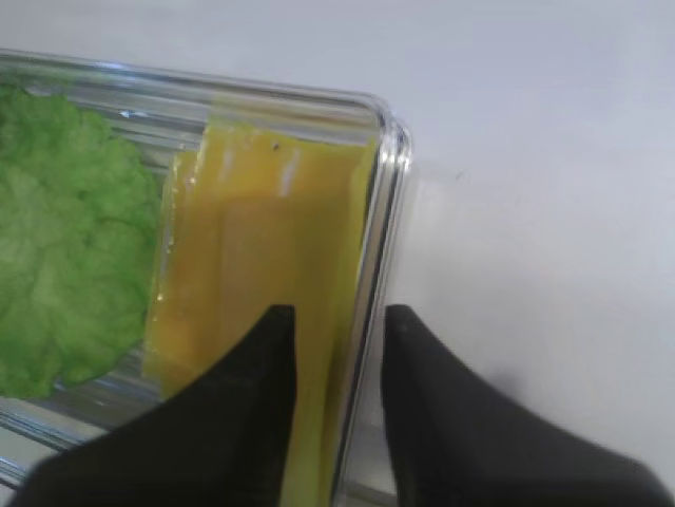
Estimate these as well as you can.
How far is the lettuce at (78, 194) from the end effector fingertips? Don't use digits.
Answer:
one hundred thirty-three millimetres
